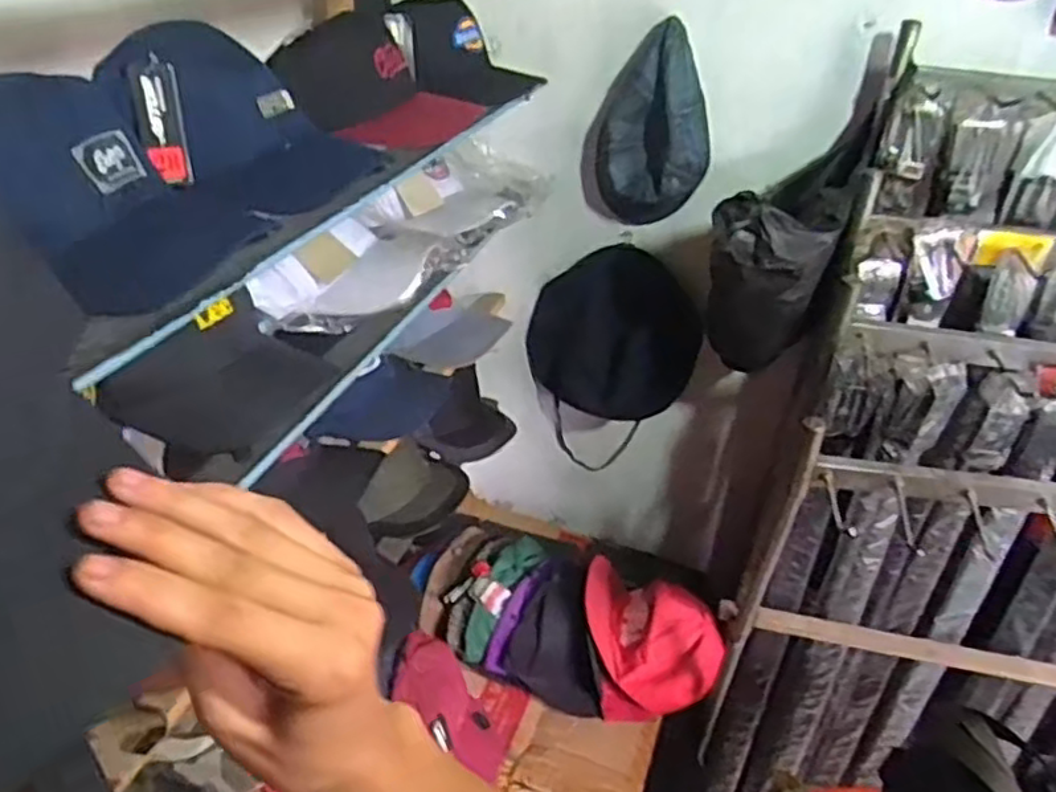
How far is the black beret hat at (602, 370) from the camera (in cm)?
124.3
